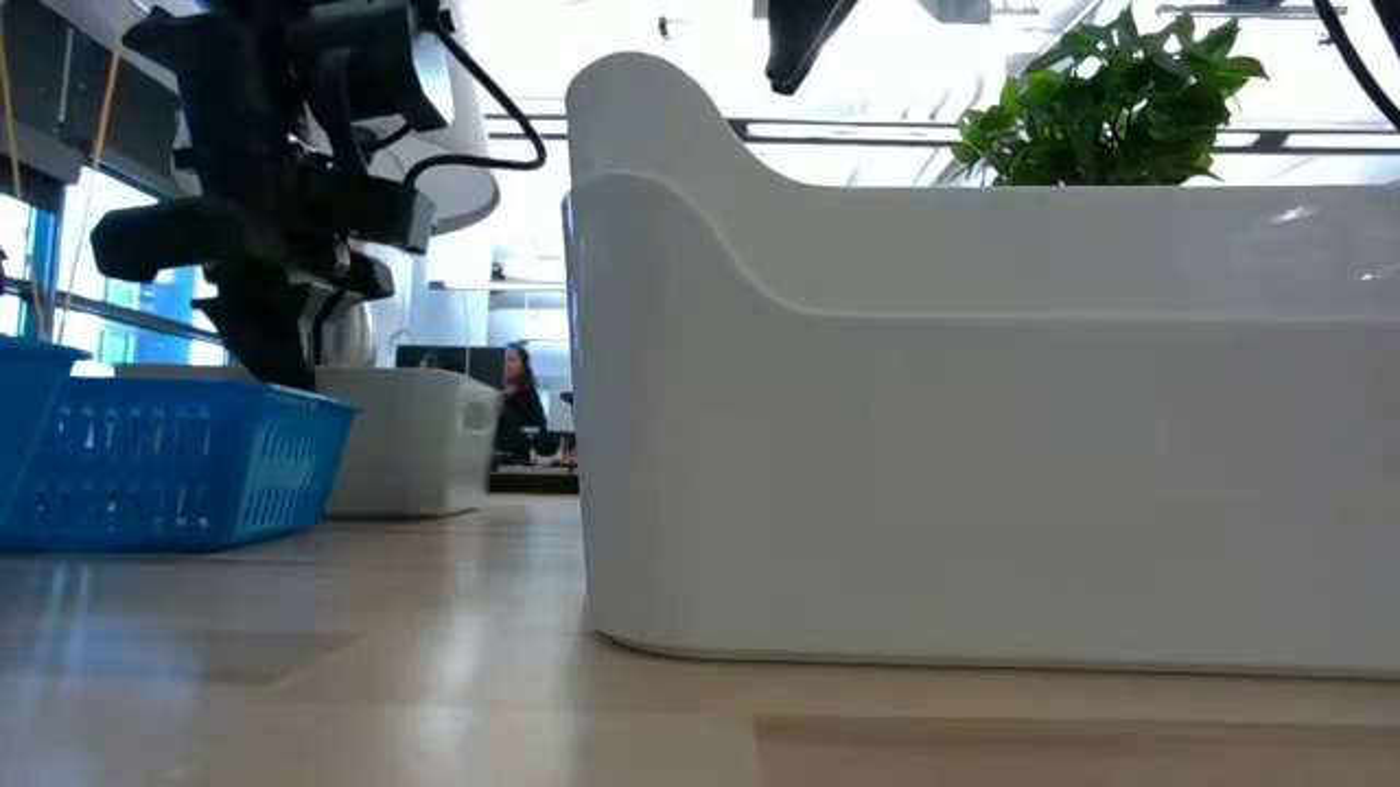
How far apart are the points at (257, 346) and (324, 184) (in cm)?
9.3
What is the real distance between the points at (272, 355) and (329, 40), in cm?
16.3
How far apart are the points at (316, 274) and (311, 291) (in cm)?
7.3
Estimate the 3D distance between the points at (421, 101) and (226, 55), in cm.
9.3
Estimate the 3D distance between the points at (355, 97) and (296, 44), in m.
0.034
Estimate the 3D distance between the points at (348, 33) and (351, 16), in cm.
1.0
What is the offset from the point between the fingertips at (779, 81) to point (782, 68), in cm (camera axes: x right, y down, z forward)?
-0.1, 0.3, -2.0
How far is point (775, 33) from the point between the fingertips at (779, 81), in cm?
2.8
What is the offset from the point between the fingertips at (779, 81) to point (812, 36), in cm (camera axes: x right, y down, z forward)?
1.0, -0.6, -2.9
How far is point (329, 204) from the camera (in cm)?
36.8
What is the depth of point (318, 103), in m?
0.385
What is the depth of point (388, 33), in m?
0.357
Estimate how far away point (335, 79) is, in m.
0.363
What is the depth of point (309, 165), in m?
0.379
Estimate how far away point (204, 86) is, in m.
0.356
